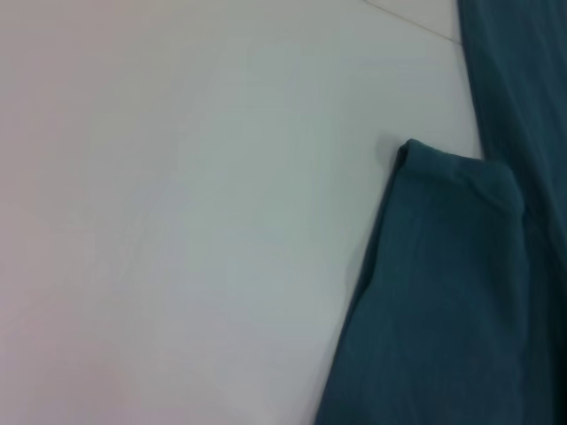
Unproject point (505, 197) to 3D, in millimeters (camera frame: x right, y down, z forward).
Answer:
(114, -9, 273)

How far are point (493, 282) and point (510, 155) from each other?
7.6 centimetres

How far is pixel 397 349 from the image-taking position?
22.8 cm

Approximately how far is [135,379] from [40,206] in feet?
0.234

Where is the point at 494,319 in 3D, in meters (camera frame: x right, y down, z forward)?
(0.101, 0.048, 0.253)

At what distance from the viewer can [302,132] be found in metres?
0.261

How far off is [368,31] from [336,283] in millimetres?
159

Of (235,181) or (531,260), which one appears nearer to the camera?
(235,181)

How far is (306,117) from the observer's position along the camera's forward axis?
0.266 m

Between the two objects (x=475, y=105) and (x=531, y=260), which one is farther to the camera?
(x=475, y=105)

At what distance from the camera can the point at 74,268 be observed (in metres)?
0.193

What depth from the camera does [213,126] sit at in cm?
24.2

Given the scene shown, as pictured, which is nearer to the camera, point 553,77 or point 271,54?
point 271,54

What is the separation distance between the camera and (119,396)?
0.182 metres

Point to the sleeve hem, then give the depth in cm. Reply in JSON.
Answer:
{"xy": [444, 163], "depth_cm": 27.0}

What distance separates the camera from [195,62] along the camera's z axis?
254mm

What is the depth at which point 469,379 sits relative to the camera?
23.6 cm

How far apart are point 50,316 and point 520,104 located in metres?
0.285
